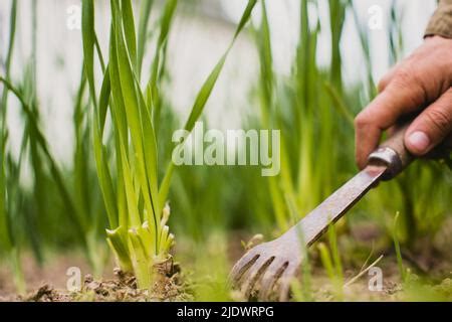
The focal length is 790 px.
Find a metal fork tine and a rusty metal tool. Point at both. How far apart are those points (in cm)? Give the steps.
Metal fork tine: at (255, 275), depth ≈ 64.1 cm
Rusty metal tool: at (314, 224), depth ≈ 66.0 cm
Offset in the image plane ≈ 6.4 cm
Depth offset = 66.0 − 64.1 = 1.9 cm
Straight-line distance = √(offset in the image plane² + depth offset²) = √(6.4² + 1.9²) = 6.7 cm
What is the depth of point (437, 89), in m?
0.829
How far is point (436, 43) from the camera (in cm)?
84.0
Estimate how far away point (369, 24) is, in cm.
92.7
